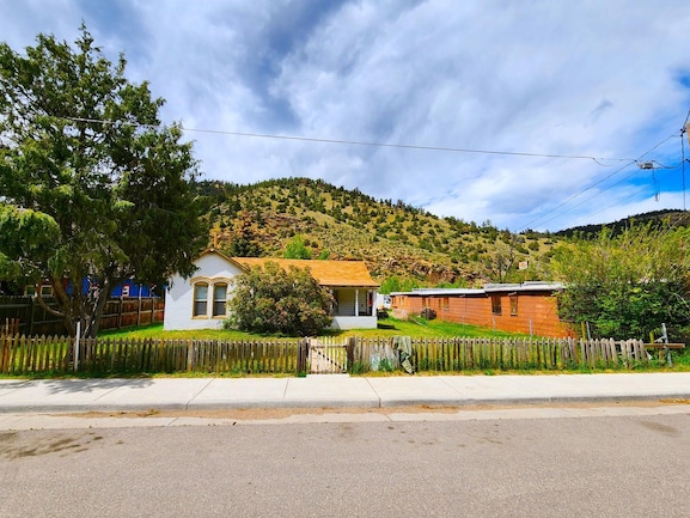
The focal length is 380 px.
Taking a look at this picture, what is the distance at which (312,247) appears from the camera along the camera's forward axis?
49.6 metres

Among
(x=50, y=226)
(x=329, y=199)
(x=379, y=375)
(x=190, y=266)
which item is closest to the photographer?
(x=50, y=226)

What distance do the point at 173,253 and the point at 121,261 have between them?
1.69 m

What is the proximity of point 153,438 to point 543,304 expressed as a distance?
1753 centimetres

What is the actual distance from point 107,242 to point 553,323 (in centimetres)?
1747

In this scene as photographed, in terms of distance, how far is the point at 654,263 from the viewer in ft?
40.1

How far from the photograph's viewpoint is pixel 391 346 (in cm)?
959

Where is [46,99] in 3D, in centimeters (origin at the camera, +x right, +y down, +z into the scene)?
(-718, -381, 878)

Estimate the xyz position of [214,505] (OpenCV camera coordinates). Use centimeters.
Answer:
(-120, 227, 340)

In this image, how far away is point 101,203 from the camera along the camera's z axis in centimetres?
797

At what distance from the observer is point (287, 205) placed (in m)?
64.6

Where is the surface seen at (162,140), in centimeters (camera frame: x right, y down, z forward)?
(-456, -294, 921)

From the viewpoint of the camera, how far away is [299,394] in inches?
289

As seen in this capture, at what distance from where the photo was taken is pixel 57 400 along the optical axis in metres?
6.56

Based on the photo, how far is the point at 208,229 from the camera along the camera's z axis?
36.9ft

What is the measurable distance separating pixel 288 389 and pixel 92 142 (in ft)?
24.3

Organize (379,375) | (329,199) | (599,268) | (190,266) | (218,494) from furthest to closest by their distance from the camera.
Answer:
(329,199) → (599,268) → (190,266) → (379,375) → (218,494)

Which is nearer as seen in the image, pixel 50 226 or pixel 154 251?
pixel 50 226

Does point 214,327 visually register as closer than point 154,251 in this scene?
No

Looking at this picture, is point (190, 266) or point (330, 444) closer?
point (330, 444)

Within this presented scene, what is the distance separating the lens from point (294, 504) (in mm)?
3462

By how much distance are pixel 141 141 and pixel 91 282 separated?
4251 millimetres

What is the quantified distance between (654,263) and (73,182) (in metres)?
16.2
